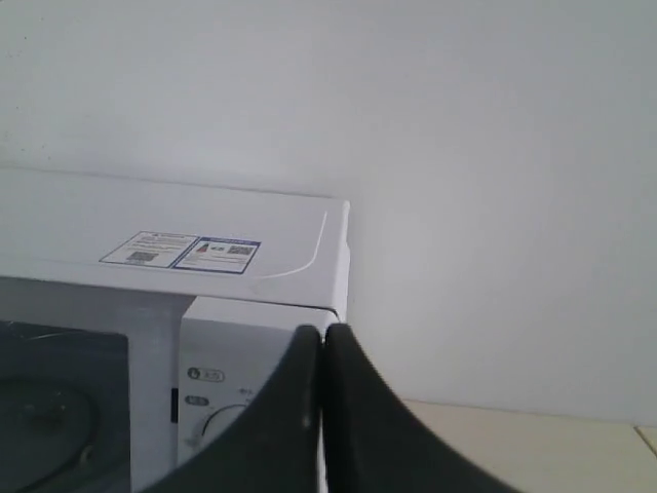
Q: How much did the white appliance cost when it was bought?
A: I can't tell from the photo what the appliance cost.
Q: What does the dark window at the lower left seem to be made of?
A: It seems to be made of glass or a clear, shiny plastic.
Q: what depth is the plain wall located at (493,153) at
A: 52.6 centimetres
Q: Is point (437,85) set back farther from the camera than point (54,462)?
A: Yes
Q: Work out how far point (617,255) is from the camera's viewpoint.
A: 54.9 centimetres
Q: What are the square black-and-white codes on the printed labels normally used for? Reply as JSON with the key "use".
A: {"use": "scanning with a phone or reader to open a link or get information"}
